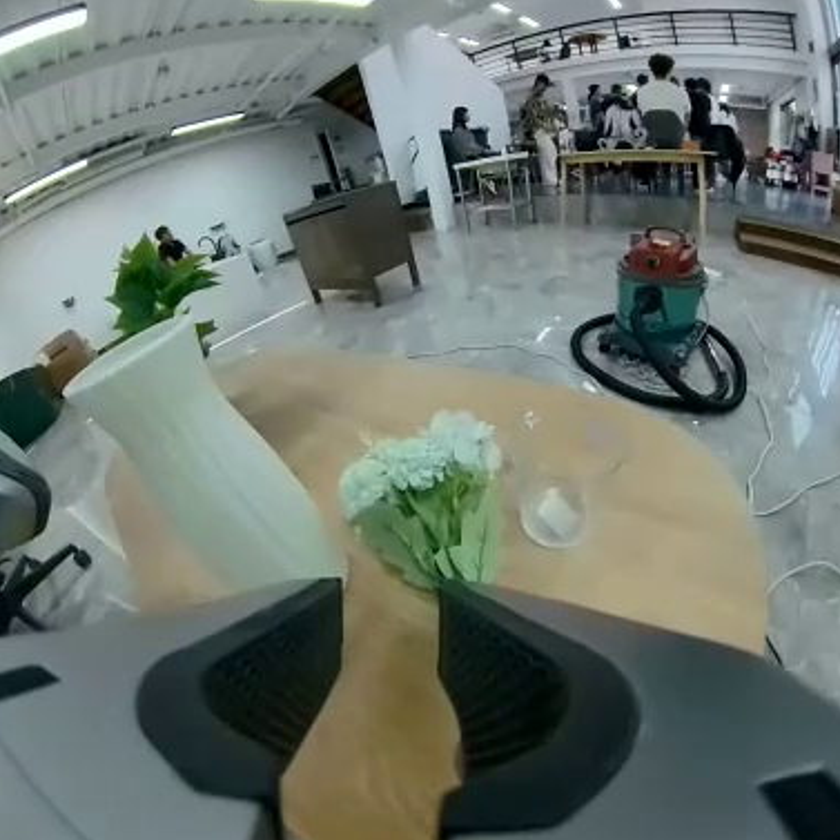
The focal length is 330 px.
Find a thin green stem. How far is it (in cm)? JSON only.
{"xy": [431, 484], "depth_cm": 22.9}
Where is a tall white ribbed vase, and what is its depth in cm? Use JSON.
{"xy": [212, 451], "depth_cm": 16.5}
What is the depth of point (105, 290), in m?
4.203
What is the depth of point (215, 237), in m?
5.040
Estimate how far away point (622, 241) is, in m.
2.229
